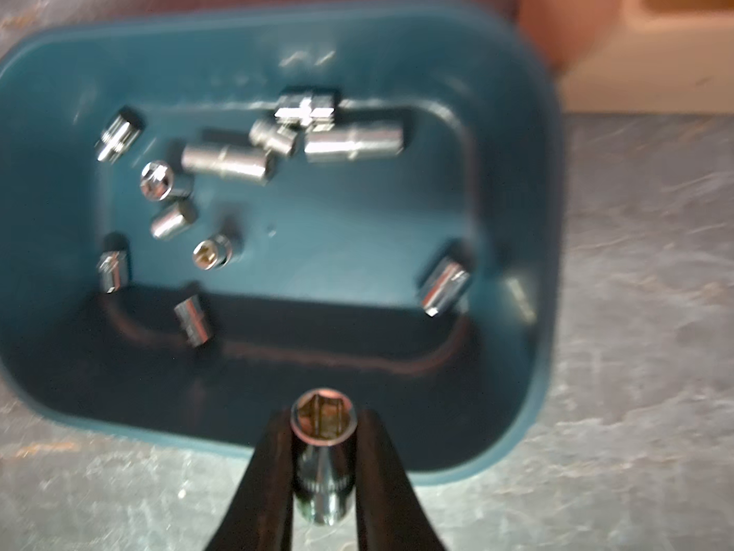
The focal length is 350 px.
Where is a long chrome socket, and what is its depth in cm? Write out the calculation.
Position in the image: (232, 163)
Opposite edges: (181, 154), (272, 168)
Apparent span = √((272 - 181)² + (168 - 154)²) = 92 px
Actual span ≈ 5.0 cm
Depth = focal length · actual span / apparent span = 350 · 5.0 / 92 = 19.0 cm
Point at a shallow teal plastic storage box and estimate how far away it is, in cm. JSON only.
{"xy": [346, 230], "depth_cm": 19.3}
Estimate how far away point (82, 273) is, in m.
0.209
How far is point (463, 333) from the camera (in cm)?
18.0
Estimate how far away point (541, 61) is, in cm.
11.3
